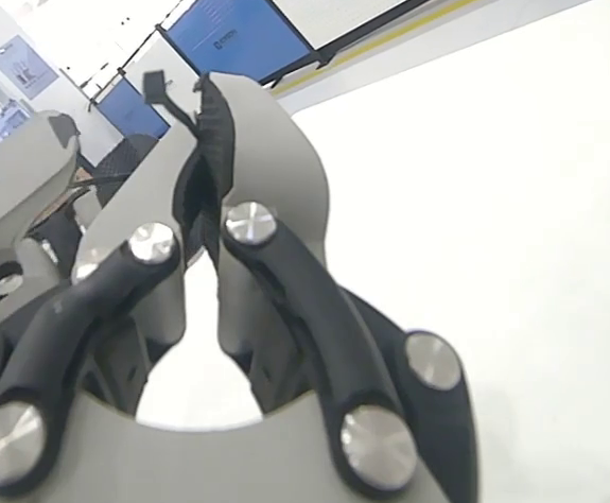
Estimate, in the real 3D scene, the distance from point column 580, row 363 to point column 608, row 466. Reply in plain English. It comes to 4.4 centimeters.
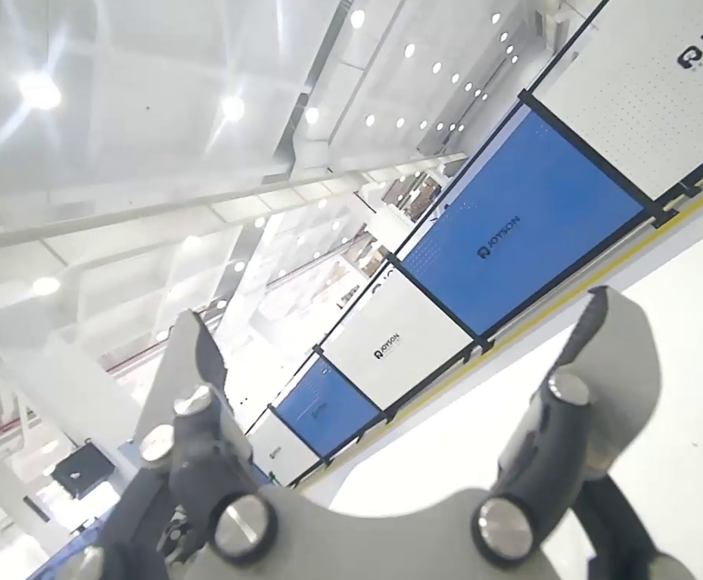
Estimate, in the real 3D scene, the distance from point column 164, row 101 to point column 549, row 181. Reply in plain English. It comes to 612.9 centimeters.
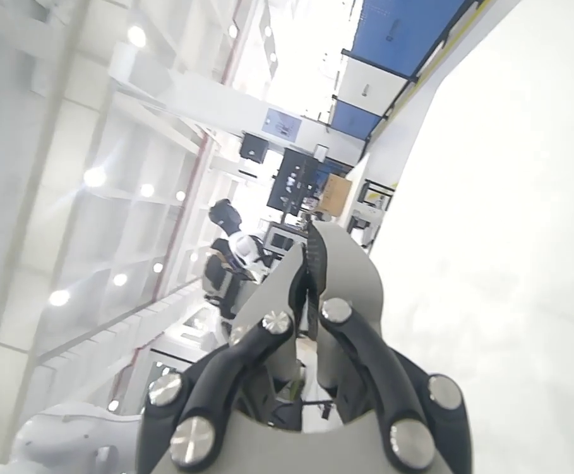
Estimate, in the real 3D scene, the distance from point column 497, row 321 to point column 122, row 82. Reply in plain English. It comes to 513.6 centimeters.
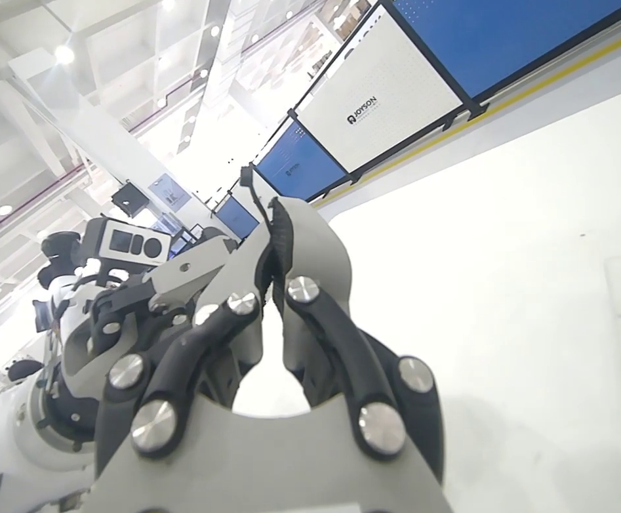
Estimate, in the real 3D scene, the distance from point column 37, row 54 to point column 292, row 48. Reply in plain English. It comes to 542.0 centimeters.
